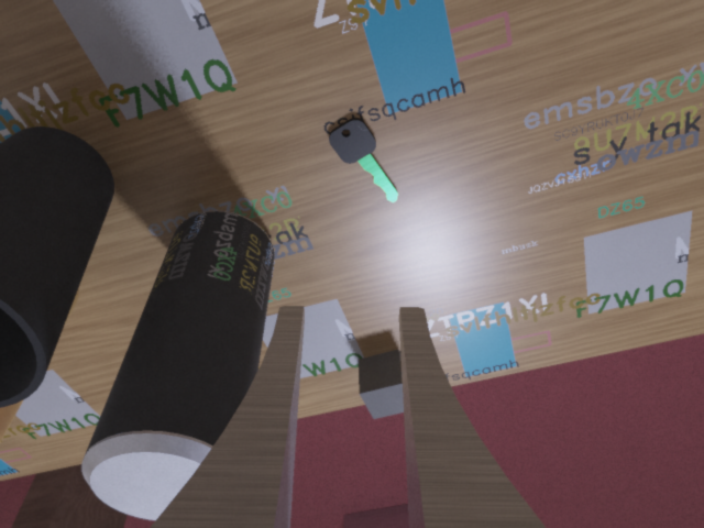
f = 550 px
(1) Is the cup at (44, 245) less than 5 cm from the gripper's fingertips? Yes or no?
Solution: no
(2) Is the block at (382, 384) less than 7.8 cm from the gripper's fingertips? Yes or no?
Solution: no
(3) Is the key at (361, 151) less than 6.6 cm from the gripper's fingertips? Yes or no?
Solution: no
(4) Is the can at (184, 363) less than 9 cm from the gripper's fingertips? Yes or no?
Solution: yes
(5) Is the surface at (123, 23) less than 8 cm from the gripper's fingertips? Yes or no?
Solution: no
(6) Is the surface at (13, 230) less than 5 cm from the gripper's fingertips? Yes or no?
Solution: no
